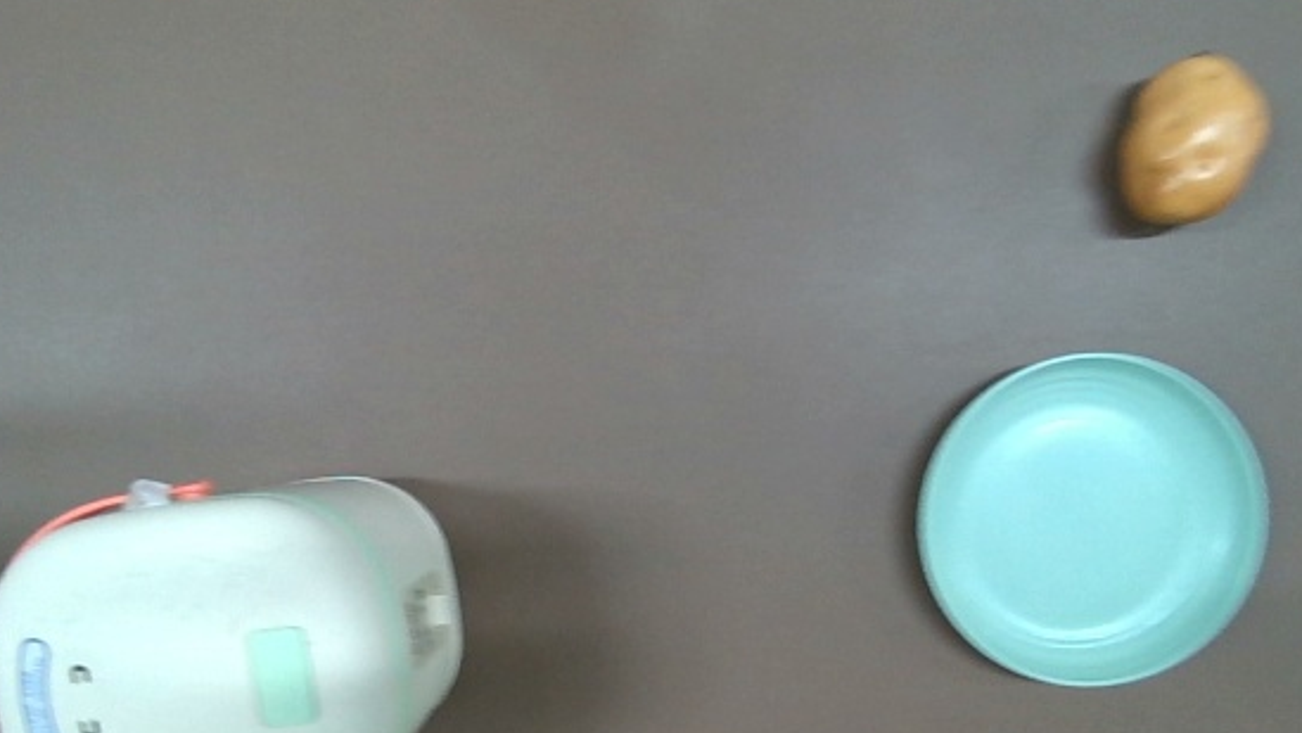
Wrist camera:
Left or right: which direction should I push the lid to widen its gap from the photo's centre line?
Right

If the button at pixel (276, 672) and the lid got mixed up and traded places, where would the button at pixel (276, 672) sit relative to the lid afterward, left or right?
Right

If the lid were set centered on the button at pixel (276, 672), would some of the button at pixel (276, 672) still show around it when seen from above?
No

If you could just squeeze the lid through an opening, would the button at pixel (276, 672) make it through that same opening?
Yes

